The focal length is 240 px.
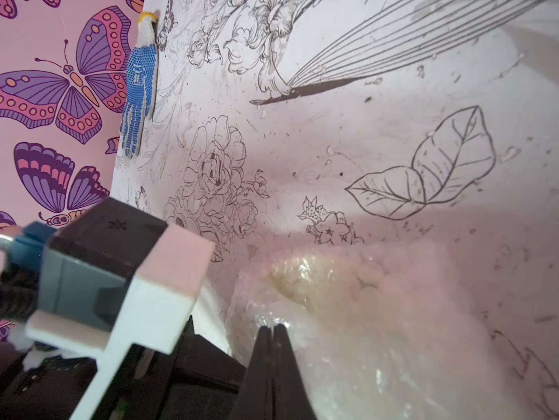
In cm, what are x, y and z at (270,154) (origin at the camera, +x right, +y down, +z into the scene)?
(-0.8, -4.1, 18.4)

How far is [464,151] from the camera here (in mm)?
106

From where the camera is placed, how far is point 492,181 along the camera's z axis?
99 mm

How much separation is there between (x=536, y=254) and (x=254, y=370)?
4.27 inches

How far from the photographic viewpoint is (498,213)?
98mm

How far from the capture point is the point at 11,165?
0.432 metres

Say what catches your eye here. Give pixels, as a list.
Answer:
- plate (300, 276)

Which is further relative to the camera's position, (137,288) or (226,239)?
(226,239)

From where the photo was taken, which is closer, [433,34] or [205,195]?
[433,34]

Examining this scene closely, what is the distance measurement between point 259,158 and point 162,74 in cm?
26.1

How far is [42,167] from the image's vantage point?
1.521 ft

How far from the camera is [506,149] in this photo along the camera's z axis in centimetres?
9.7

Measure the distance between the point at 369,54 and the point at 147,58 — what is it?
1.205 feet

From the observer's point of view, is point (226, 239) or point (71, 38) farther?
point (71, 38)

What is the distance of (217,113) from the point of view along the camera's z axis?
0.237 meters

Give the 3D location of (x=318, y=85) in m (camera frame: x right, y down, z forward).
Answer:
(0.026, -0.078, 0.158)

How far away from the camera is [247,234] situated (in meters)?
0.196

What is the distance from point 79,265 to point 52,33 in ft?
1.913
